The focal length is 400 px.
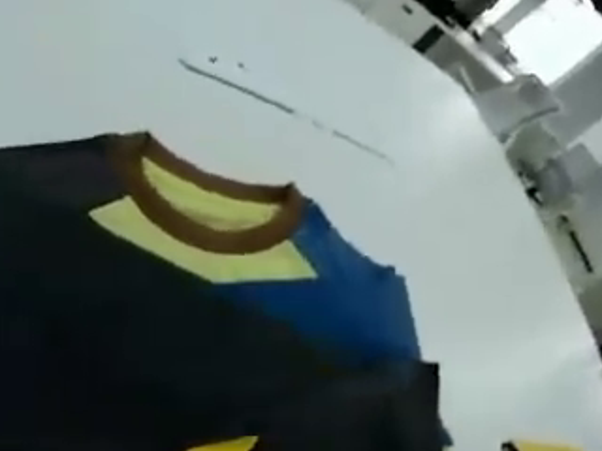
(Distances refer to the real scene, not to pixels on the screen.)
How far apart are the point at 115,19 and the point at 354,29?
0.559 meters

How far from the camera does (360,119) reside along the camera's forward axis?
0.490 meters

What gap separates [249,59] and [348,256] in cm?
26.4

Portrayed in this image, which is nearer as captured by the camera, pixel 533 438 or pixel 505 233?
pixel 533 438

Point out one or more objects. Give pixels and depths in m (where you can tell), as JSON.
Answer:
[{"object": "folded garment", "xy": [168, 331], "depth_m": 0.194}, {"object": "white worktop", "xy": [25, 40]}]

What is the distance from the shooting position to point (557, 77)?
14.536 feet

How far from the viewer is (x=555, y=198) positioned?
113.28 inches

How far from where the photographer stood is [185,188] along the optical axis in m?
0.260

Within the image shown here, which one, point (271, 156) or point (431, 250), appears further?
point (431, 250)

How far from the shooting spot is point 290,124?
38.9 cm

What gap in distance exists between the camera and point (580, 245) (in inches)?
152.55

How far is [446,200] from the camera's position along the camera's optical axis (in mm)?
498

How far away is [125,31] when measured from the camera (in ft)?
1.097

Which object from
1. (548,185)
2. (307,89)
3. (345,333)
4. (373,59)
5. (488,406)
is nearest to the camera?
(345,333)

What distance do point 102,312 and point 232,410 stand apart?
82mm

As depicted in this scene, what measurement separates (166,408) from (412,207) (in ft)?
1.112

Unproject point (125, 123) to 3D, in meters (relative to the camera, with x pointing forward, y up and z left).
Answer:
(0.269, 0.077, 0.132)

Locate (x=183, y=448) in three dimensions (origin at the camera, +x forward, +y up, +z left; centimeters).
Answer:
(15.9, -10.0, 6.0)
